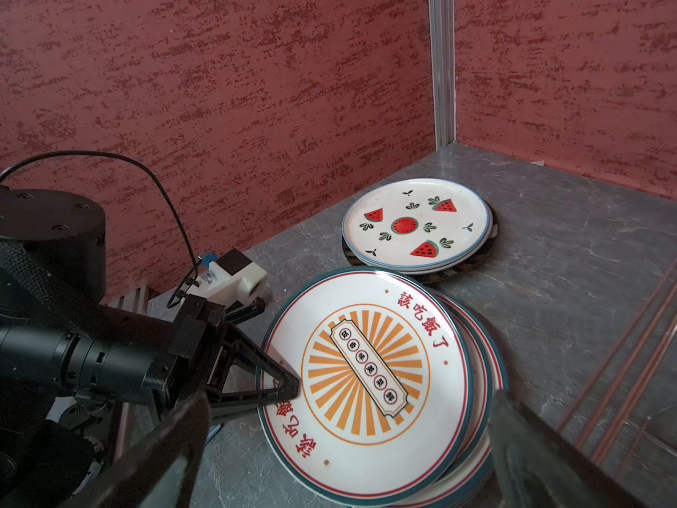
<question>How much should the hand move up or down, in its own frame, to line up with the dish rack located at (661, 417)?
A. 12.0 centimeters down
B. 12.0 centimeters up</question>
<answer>A</answer>
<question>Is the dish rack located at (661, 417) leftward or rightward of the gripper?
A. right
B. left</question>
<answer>A</answer>
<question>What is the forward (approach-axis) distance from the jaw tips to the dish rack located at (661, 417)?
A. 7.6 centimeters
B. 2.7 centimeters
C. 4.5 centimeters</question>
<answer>A</answer>
